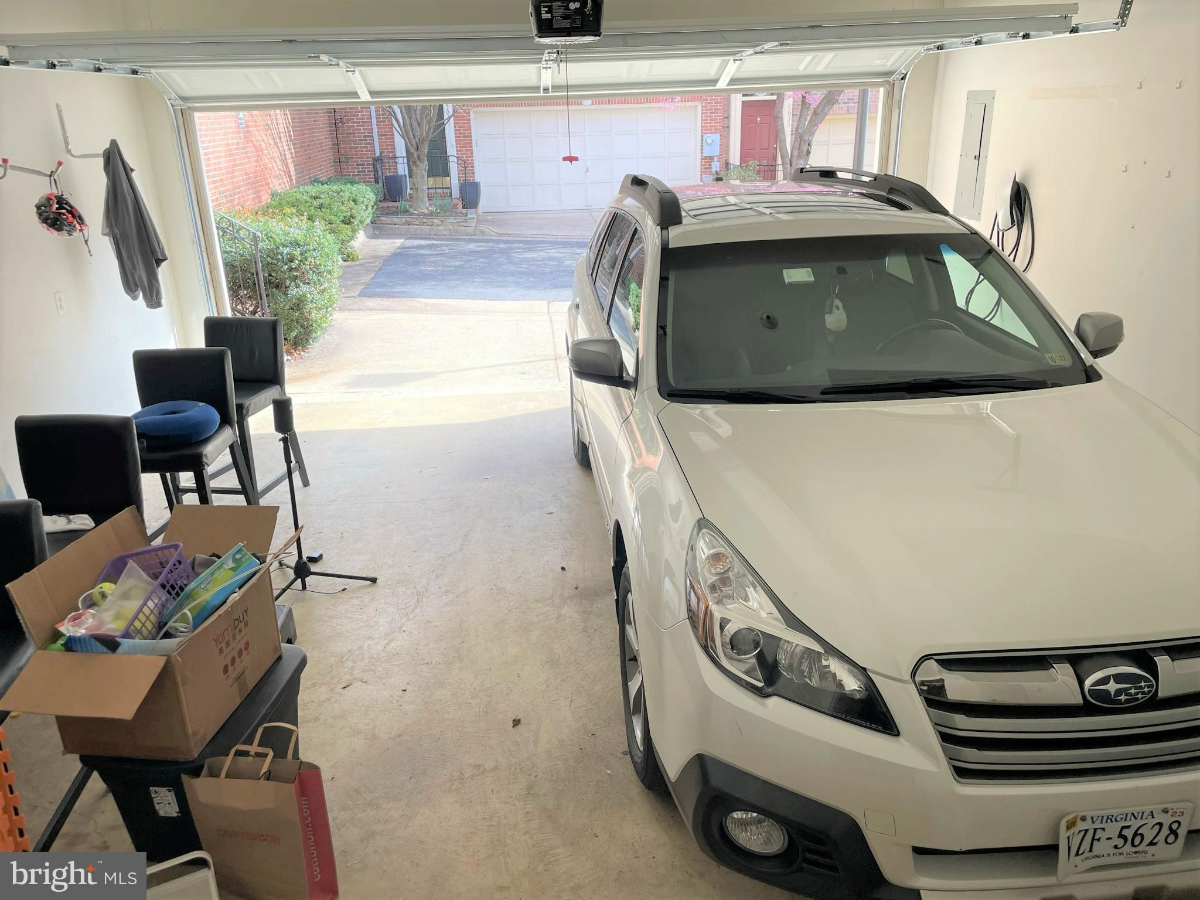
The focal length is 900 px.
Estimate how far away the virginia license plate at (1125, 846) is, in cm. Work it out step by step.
Edges: (1058, 848), (1189, 824)
Actual span ≈ 27.7 cm
Span in the image = √((1189 - 1058)² + (848 - 824)²) = 133 px
Distance from the camera = focal length × actual span / span in the image = 900 × 27.7 / 133 = 187.4 cm
